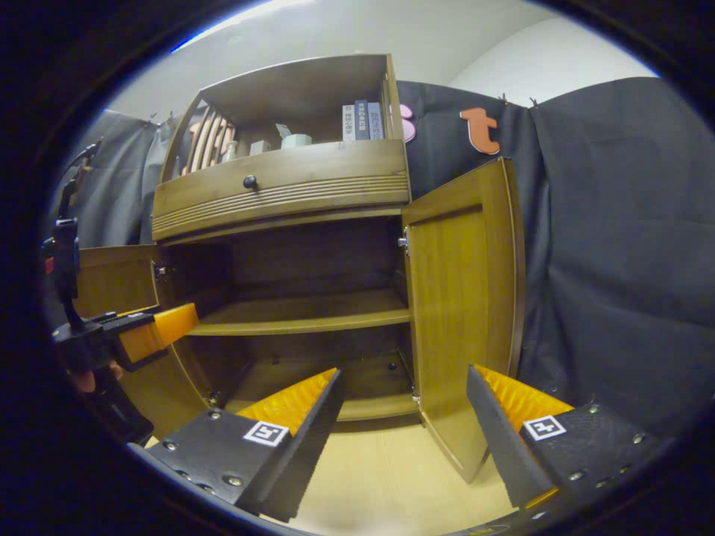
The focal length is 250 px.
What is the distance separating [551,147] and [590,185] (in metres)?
0.367

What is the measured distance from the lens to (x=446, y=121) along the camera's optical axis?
811 mm

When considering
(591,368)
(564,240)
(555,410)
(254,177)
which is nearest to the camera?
(555,410)

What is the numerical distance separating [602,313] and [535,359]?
0.507 meters

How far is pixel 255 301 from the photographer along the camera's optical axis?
321mm

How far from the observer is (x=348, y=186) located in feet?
0.634

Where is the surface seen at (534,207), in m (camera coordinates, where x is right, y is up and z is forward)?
(0.794, 0.331, 0.839)

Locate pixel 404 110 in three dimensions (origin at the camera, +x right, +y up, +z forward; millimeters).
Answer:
(161, 764, 796)

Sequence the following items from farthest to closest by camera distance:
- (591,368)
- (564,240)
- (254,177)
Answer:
(564,240) → (591,368) → (254,177)

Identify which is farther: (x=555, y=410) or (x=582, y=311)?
(x=582, y=311)

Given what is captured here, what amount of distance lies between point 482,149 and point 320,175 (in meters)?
1.016

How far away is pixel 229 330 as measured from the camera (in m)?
0.214

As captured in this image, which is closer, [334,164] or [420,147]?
[334,164]

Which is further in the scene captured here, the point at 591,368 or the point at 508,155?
the point at 508,155

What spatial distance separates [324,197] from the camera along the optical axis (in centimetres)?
19.1

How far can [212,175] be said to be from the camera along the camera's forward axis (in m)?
0.184

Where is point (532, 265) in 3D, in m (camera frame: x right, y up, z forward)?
(0.773, 0.018, 0.857)

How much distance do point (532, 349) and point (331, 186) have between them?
124.5 cm

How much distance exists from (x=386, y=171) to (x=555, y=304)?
109.1 centimetres

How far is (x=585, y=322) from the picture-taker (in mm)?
605

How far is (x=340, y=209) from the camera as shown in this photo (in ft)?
0.640

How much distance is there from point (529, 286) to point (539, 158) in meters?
0.754

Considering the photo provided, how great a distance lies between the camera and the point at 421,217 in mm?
158
